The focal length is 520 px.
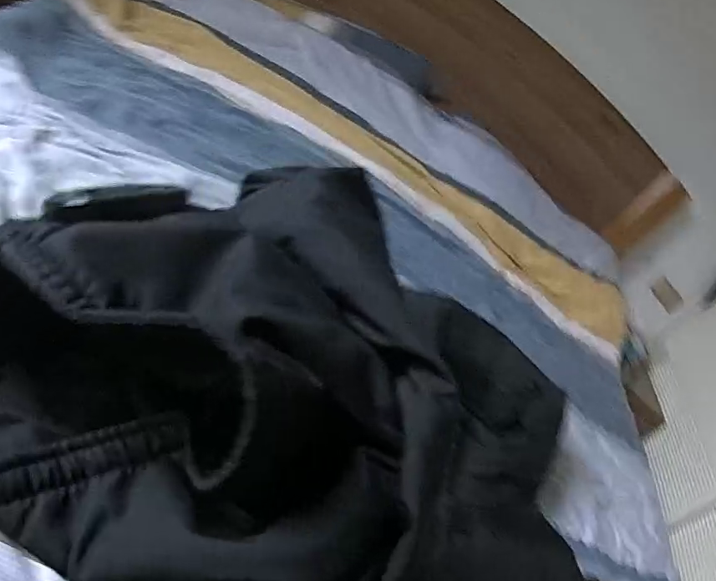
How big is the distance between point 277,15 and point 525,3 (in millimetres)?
679

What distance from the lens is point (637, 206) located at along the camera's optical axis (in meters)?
1.53

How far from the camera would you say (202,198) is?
2.080 feet

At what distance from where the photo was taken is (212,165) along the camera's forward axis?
27.86 inches

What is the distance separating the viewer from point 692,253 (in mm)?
1634

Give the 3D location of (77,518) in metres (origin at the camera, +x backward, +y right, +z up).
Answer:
(-0.080, -0.054, -0.042)

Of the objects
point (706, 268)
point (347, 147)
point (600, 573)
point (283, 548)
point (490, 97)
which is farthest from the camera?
point (706, 268)

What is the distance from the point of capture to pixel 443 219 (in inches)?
43.64

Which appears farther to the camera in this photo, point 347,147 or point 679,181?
point 679,181

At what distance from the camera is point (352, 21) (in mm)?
1323

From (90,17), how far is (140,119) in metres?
0.41

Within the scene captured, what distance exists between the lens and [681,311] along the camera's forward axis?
178.9 cm

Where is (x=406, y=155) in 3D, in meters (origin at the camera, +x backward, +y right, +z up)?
(-1.187, 0.115, 0.323)

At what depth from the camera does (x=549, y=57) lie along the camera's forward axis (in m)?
1.32

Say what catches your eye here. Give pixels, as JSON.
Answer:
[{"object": "sleeve", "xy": [255, 442]}, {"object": "elastic cuff", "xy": [62, 375]}]

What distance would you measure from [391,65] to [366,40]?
0.325ft

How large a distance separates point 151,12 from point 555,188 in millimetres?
1239

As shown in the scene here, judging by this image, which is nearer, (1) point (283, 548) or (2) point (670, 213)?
(1) point (283, 548)
